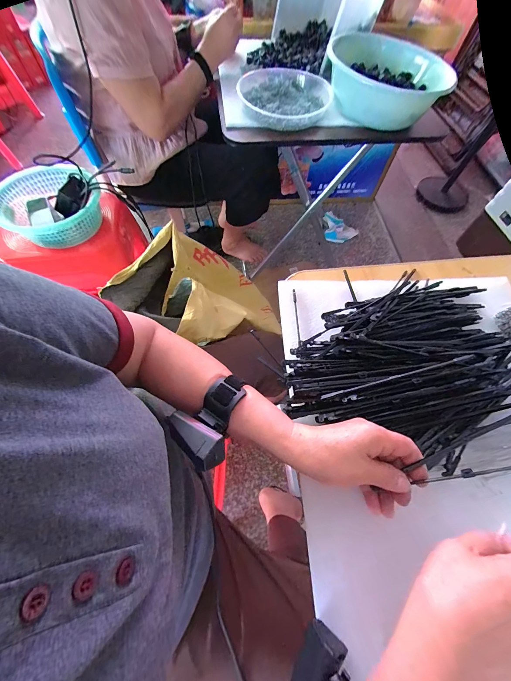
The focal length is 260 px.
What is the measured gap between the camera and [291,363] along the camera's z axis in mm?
309

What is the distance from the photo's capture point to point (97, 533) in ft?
0.53

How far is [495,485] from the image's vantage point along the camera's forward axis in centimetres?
29.1

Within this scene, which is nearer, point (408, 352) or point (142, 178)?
point (408, 352)

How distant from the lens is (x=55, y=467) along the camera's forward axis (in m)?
0.15

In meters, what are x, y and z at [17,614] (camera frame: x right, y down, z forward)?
(-0.115, 0.132, 0.127)

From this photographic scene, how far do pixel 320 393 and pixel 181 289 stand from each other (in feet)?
1.43

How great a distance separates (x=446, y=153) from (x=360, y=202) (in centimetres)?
66.3

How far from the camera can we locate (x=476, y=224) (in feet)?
3.84

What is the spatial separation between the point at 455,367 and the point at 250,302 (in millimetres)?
590

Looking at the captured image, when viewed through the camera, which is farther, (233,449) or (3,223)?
(233,449)

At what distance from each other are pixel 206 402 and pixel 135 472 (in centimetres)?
10.3

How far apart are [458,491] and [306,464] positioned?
19.3cm

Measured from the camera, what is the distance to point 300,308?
1.268 ft

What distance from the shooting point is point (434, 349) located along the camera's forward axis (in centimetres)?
31.1

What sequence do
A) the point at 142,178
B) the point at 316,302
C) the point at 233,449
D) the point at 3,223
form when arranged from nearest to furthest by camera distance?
1. the point at 316,302
2. the point at 3,223
3. the point at 142,178
4. the point at 233,449

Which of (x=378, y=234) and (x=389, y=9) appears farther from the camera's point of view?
(x=378, y=234)

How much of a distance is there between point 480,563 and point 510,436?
0.577ft

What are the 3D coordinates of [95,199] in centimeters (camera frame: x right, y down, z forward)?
(-38.8, -34.1, 63.8)

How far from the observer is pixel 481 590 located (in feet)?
0.60

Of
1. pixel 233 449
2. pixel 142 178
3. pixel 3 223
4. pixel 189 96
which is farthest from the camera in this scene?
pixel 233 449

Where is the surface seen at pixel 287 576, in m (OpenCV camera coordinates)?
(0.050, 0.364, 0.405)

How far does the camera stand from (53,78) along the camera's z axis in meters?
0.67
